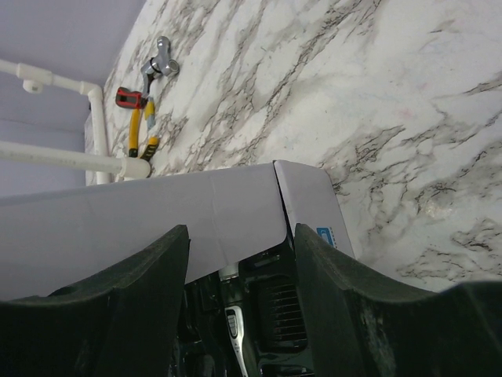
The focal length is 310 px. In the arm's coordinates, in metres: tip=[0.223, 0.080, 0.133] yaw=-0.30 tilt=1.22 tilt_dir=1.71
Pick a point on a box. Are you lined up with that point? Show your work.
Box: at (60, 237)
Going straight down, the gripper lands at: (369, 231)
Offset right in the picture ≈ -0.017 m
Offset up in the picture ≈ -0.003 m
Picture right, in the arm's axes = (cos(yaw), sin(yaw)) = (cos(-0.30), sin(-0.30)) = (0.955, -0.296)
Picture up, in the arm's axes = (-sin(yaw), cos(yaw)) = (0.296, 0.955)
Move = offset right × picture right + offset up × picture up = -0.017 × (0.955, -0.296) + (-0.003) × (0.296, 0.955) = (-0.017, 0.002) m
Goal = tip + move = (0.223, 0.080) + (-0.017, 0.002) = (0.206, 0.082) m
Length of the move = √((-0.017)² + 0.002²) = 0.017 m
Lined up (within 0.02 m)? 0.017 < 0.02, so yes
